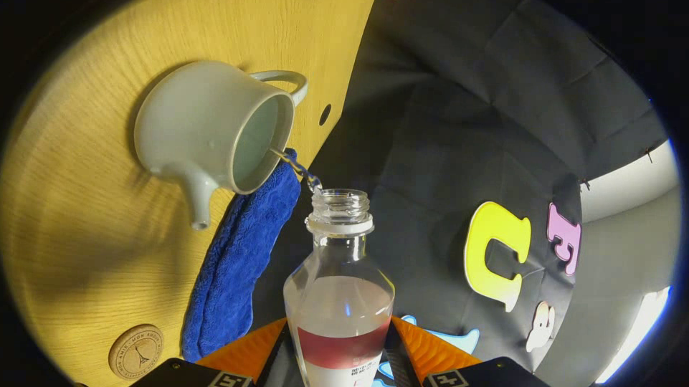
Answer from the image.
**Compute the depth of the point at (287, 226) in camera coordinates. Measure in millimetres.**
It's about 506 millimetres away.

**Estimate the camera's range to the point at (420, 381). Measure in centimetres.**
Roughly 5.3 centimetres from the viewpoint.

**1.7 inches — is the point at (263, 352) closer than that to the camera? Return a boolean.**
False

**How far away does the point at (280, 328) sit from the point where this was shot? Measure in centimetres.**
10.6 centimetres.

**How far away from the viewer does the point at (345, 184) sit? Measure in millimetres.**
559 millimetres or so.

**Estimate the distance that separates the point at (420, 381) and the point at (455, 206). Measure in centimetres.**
It comes to 59.7 centimetres.

